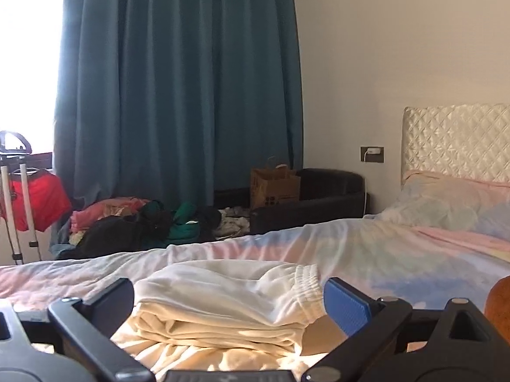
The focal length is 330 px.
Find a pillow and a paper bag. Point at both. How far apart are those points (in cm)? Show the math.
Pillow: pixel (473, 209), depth ≈ 84.3 cm
Paper bag: pixel (275, 187), depth ≈ 184.6 cm
Gap in the image plane ≈ 54.7 cm
Depth gap = 184.6 - 84.3 = 100.3 cm
Straight-line distance = √(gap in the image plane² + depth gap²) = √(54.7² + 100.3²) = 114.2 cm
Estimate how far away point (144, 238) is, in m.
1.351
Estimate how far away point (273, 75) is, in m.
2.067
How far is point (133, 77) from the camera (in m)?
1.723
